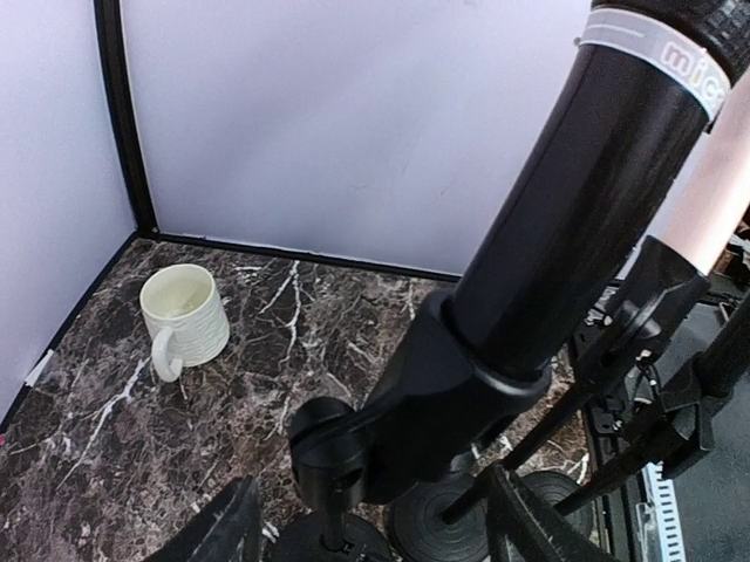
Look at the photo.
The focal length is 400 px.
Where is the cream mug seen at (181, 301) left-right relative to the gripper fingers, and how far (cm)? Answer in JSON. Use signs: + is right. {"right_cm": -23.5}
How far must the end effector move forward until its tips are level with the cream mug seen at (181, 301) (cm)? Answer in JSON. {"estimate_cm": 35.4}
